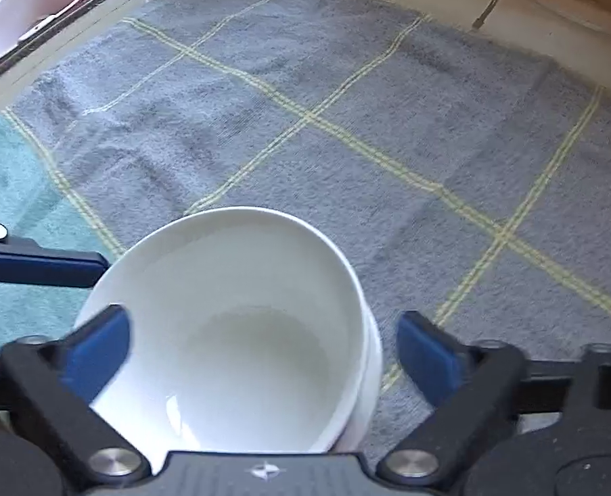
Query: Of the two, point <480, 17> and point <4, 11>, which is closest to the camera?
Result: Between point <480, 17> and point <4, 11>, the lens is nearest to point <480, 17>.
Query: Point <294, 126> or point <506, 212>: which one is farther away from the camera?
Result: When point <294, 126> and point <506, 212> are compared by camera distance, the farther is point <294, 126>.
Query: Report the depth value at point <512, 382>.
Result: The camera is separated from point <512, 382> by 79mm.
